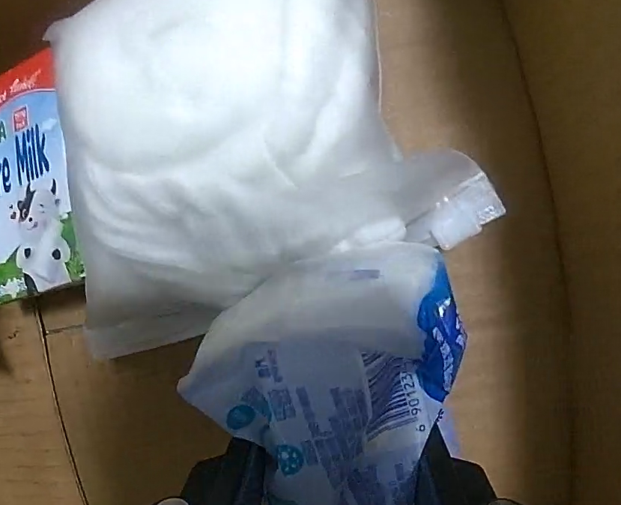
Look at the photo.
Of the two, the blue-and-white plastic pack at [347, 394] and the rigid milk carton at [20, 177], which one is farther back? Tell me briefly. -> The rigid milk carton is further away.
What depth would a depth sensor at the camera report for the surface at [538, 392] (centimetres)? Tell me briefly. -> Close to 13.4 cm.
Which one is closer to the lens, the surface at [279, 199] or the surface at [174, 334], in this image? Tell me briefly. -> Looks like the surface at [279, 199].
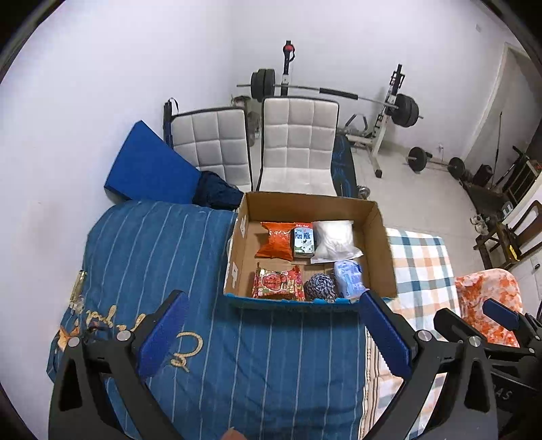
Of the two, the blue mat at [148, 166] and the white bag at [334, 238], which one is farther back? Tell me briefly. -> The blue mat is further away.
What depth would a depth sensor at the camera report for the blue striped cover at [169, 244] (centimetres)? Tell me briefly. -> Close to 49.5 cm.
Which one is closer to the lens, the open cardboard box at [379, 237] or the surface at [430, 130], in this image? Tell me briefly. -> Looks like the open cardboard box at [379, 237].
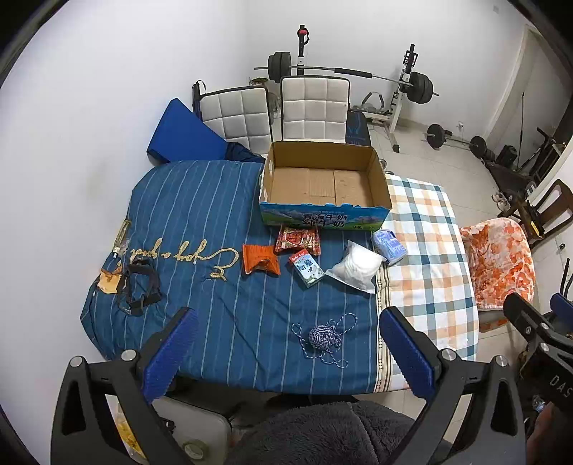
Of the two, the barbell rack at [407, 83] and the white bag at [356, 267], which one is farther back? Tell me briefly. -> The barbell rack is further away.
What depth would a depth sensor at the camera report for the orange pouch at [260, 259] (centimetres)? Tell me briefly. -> Close to 51.4 cm.
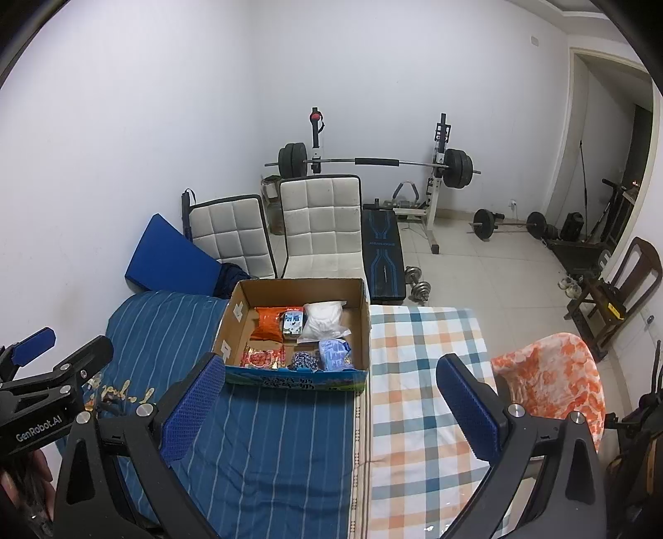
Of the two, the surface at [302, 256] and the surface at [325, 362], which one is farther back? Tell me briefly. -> The surface at [302, 256] is further away.
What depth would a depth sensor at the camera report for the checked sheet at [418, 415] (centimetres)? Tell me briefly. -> Close to 46.7 cm.
